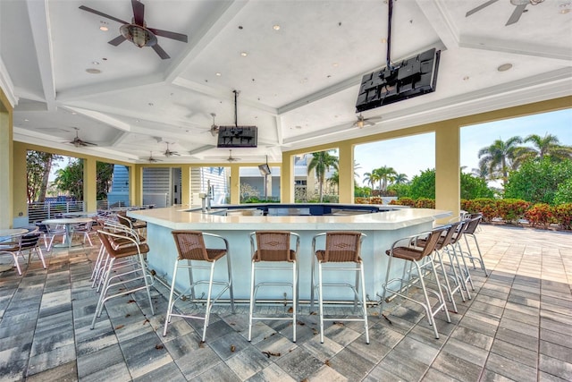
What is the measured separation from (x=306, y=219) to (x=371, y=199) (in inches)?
344

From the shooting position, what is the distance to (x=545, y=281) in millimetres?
3424

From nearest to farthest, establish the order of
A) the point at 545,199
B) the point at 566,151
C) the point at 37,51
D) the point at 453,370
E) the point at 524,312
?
the point at 453,370 → the point at 524,312 → the point at 37,51 → the point at 545,199 → the point at 566,151

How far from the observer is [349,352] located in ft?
6.23

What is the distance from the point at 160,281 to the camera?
10.6 feet

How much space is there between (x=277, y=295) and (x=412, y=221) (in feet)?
5.67

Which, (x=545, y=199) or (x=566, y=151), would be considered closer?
(x=545, y=199)

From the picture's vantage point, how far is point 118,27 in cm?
315

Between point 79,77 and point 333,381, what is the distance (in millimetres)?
6169

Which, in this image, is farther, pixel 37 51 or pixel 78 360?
pixel 37 51

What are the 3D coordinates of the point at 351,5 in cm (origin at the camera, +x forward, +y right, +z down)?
(282, 80, -224)

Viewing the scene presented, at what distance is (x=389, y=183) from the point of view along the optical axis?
880 inches

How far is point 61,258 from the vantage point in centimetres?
464

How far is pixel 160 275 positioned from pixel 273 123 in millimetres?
5454

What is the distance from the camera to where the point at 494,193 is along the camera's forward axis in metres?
10.3

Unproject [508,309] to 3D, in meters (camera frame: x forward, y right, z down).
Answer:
(2.61, 2.50, 1.33)

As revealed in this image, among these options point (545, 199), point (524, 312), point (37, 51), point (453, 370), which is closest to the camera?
point (453, 370)

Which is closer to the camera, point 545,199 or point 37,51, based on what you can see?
point 37,51

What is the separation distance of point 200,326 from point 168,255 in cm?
132

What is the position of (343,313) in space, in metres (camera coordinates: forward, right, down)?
(2.49, 0.62, 1.31)

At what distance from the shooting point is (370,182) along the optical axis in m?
23.5

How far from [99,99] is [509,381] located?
7.61 m

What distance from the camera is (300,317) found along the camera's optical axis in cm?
241
